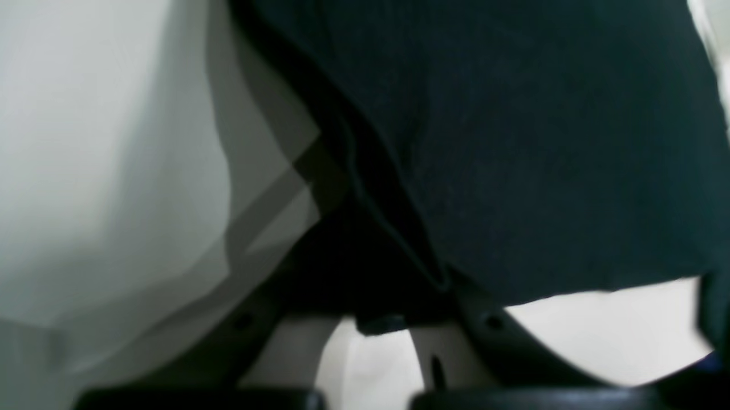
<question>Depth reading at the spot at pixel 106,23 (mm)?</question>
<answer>88</answer>
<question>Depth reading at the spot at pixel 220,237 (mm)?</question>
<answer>102</answer>
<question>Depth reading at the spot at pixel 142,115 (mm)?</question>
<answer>93</answer>
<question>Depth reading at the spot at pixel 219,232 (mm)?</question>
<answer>102</answer>
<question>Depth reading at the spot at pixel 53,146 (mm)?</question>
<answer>85</answer>
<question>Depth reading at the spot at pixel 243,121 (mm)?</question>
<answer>105</answer>
